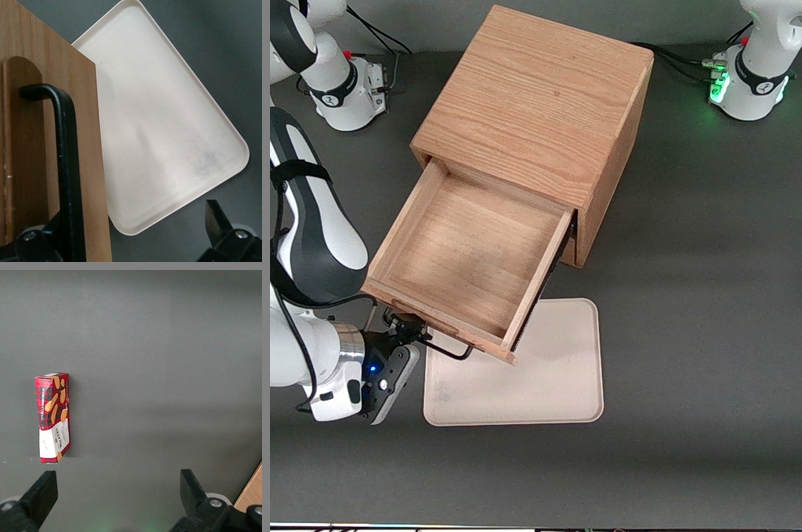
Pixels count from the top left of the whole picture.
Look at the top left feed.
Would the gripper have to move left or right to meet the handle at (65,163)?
Should be left.
